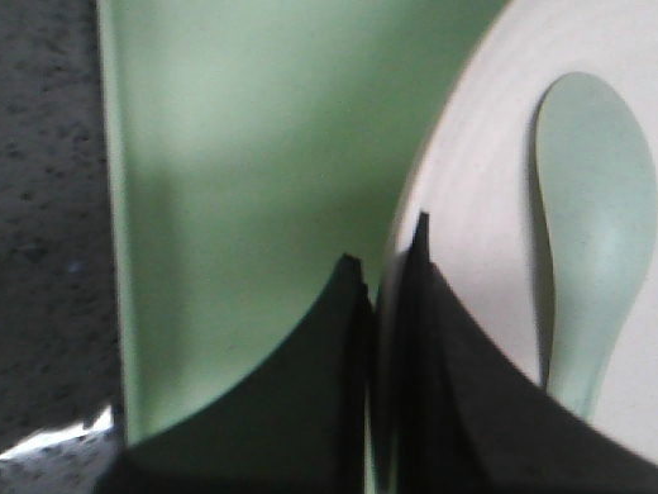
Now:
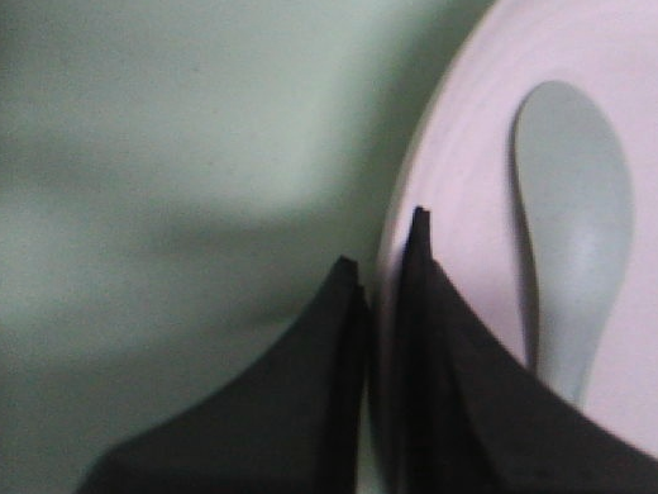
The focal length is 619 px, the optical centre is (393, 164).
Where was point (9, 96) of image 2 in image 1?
[182, 62]
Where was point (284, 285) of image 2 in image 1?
[353, 178]
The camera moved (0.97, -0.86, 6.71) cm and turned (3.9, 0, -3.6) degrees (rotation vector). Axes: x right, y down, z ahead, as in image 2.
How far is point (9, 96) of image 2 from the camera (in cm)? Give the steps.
Same point in image 1: (182, 62)
Lens distortion: small
Without the rotation = (182, 62) rotated by (-3.9, 0, 3.6) degrees = (189, 92)
Parallax in x = 189 − 9 = 180 px
Pixels from centre = 189 − 393 = -204 px
Depth = (focal length × move right − pixels from centre × move ahead) ÷ parallax = (619 × 0.97 − (-204) × 6.71) ÷ 180 = (600.43 − (-1368.84)) ÷ 180 = 1969.27 ÷ 180 = 10.9 cm
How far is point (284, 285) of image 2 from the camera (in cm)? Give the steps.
Same point in image 1: (353, 178)
Lens distortion: small
Without the rotation = (353, 178) rotated by (-3.9, 0, 3.6) degrees = (351, 218)
Parallax in x = 351 − 284 = 67 px
Pixels from centre = 351 − 393 = -42 px
Depth = (focal length × move right − pixels from centre × move ahead) ÷ parallax = (619 × 0.97 − (-42) × 6.71) ÷ 67 = (600.43 − (-281.82)) ÷ 67 = 882.25 ÷ 67 = 13.2 cm
